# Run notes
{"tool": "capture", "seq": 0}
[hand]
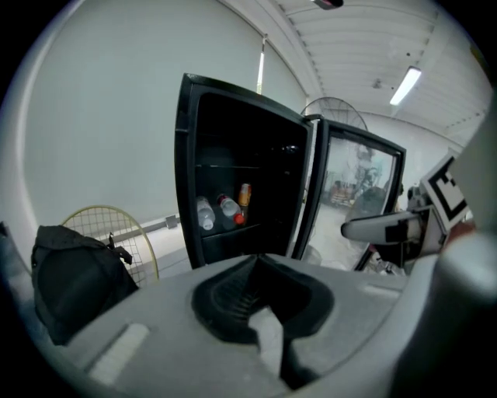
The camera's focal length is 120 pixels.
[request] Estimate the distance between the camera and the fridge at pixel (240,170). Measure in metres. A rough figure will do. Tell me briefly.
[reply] 0.58 meters from the camera.
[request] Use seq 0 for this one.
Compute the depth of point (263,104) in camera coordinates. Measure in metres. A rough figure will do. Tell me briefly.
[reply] 0.23 meters, roughly.
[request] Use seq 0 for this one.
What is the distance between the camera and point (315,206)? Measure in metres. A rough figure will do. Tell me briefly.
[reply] 0.34 meters.
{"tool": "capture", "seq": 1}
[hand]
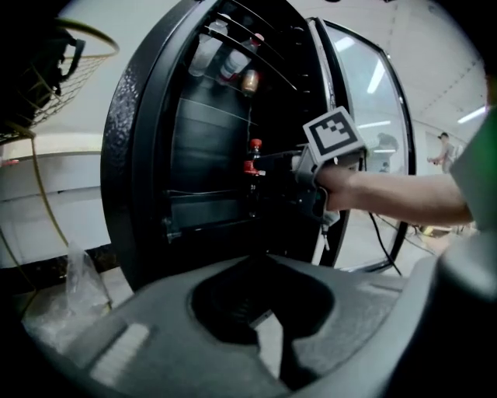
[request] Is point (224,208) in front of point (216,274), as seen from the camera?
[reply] No
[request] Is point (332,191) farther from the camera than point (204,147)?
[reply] No
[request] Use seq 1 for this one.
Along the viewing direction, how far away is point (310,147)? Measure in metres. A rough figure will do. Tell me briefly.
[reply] About 0.14 meters.
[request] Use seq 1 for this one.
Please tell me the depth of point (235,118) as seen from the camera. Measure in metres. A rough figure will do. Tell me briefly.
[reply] Approximately 0.40 meters.
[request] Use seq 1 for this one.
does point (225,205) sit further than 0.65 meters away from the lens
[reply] No
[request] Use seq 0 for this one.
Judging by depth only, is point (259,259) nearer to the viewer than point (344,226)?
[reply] Yes
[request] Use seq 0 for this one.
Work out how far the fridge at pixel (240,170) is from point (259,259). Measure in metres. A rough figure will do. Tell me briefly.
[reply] Straight line: 0.53 meters.
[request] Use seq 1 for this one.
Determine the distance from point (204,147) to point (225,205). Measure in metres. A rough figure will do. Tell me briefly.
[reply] ~0.22 meters
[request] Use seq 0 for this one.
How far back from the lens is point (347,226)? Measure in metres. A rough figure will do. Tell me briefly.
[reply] It's roughly 0.13 meters from the lens.
